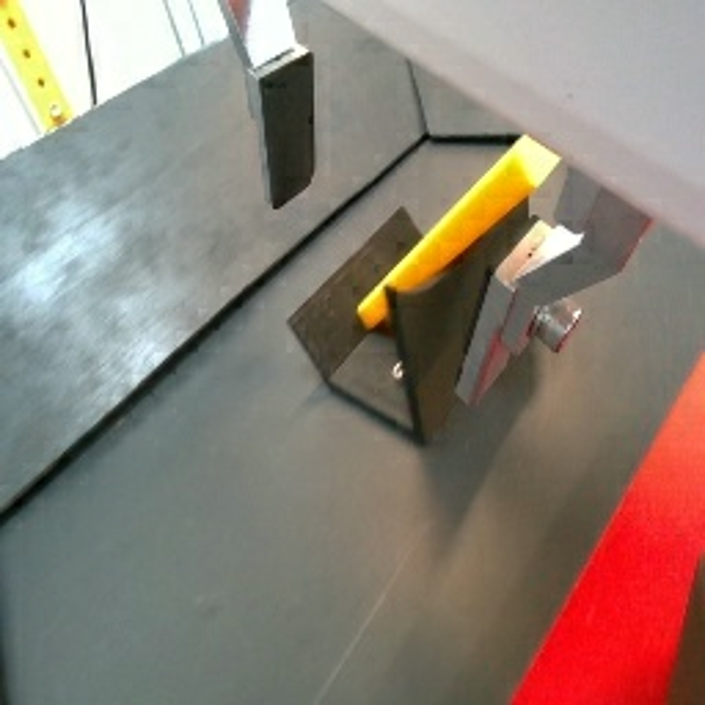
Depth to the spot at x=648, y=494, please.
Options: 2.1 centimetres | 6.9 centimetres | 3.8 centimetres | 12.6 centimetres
12.6 centimetres
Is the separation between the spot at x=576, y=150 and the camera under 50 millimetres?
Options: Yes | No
No
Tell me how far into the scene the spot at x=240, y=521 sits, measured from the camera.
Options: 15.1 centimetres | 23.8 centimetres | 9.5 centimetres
23.8 centimetres
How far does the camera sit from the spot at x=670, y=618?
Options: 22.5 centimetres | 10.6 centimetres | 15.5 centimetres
10.6 centimetres
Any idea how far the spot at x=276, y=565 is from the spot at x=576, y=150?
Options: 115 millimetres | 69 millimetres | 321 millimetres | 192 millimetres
192 millimetres
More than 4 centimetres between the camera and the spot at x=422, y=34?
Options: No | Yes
Yes
